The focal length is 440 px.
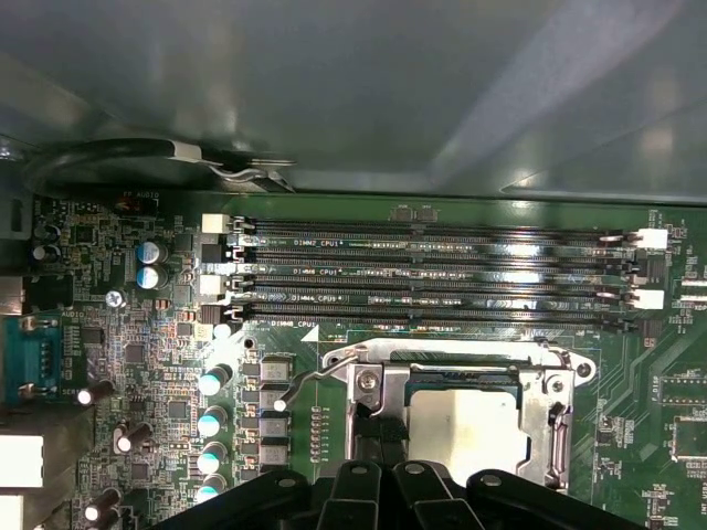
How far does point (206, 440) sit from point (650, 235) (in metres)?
0.176

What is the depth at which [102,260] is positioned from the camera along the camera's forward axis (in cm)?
16.3

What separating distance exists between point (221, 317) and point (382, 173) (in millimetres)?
73

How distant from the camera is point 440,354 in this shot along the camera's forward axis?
0.165 metres

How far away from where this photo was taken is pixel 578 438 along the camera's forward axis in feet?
0.551

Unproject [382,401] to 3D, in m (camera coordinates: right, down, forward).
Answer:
(0.011, 0.048, 0.161)

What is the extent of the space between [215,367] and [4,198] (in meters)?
0.085

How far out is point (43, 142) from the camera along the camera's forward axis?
104 mm

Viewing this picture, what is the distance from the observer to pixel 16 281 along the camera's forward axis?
0.454ft

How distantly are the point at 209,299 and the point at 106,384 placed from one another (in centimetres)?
5.3

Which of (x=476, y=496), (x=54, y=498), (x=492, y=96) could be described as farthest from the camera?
(x=54, y=498)

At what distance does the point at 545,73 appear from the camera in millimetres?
65

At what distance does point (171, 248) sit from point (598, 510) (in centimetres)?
15.1

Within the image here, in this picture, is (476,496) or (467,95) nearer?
(467,95)

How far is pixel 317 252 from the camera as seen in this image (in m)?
0.162

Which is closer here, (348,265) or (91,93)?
(91,93)

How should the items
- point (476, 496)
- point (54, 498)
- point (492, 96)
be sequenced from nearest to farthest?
point (492, 96)
point (476, 496)
point (54, 498)

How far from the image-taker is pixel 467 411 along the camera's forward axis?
15.8 centimetres

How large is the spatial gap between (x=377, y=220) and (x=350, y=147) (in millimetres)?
49

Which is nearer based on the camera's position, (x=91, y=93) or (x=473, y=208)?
(x=91, y=93)

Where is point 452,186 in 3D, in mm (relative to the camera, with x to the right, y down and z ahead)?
(34, -29, 148)

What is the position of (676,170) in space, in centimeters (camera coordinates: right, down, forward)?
(8.5, -2.6, 11.4)

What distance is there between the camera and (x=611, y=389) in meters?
0.167
